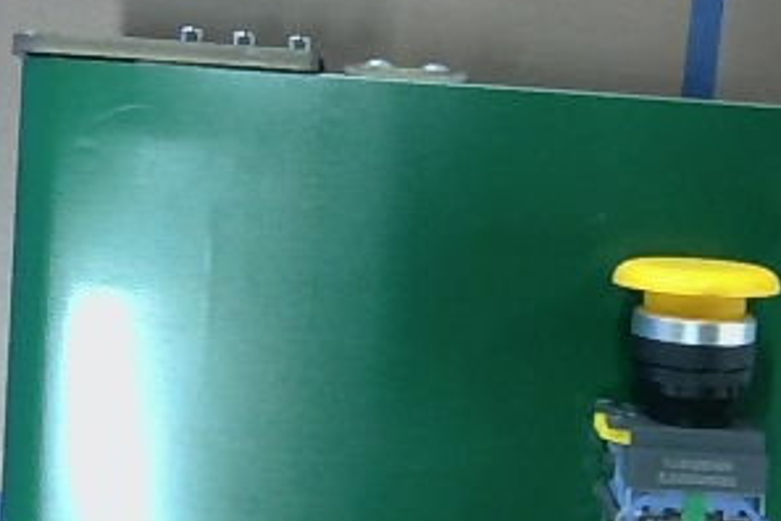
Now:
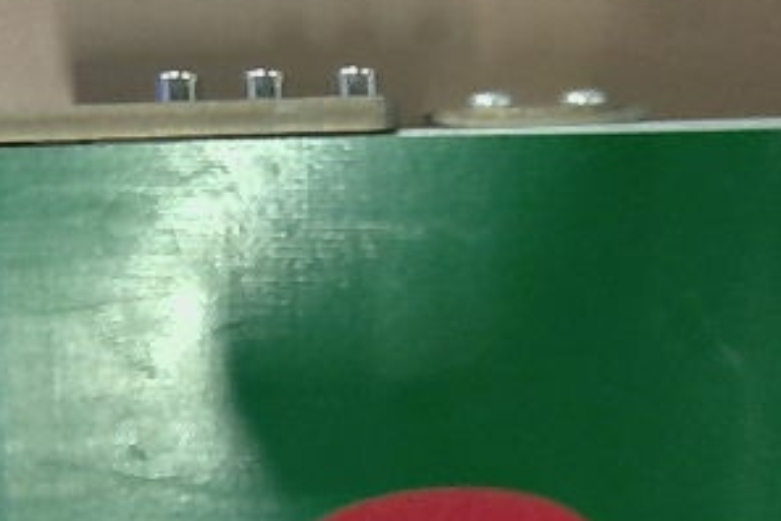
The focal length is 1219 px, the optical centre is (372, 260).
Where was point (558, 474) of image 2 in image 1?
[397, 295]
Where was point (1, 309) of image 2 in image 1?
[69, 158]
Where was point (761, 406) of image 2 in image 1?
[524, 264]
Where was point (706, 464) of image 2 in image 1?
[488, 297]
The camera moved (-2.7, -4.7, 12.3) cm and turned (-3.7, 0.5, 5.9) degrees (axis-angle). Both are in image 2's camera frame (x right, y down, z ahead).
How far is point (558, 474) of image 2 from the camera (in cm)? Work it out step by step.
Match in image 1: (397, 295)
Lens distortion: small
Corrected for the turn = (397, 295) rotated by (3.7, -0.5, -5.9) degrees = (386, 214)
Disparity in y = 214 − 474 = -260 px
Pixels from centre = 214 − 260 = -46 px
Depth = (focal length × move down − pixels from centre × move ahead) ÷ disparity = (1219 × (-4.7) − (-46) × 12.3) ÷ (-260) = (-5729.3 − (-565.8)) ÷ (-260) = -5163.5 ÷ (-260) = 19.9 cm
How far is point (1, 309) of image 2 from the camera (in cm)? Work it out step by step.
Match in image 1: (69, 158)
Lens distortion: small
Corrected for the turn = (69, 158) rotated by (3.7, -0.5, -5.9) degrees = (43, 111)
Disparity in y = 111 − 309 = -198 px
Pixels from centre = 111 − 260 = -149 px
Depth = (focal length × move down − pixels from centre × move ahead) ÷ disparity = (1219 × (-4.7) − (-149) × 12.3) ÷ (-198) = (-5729.3 − (-1832.7)) ÷ (-198) = -3896.6 ÷ (-198) = 19.7 cm
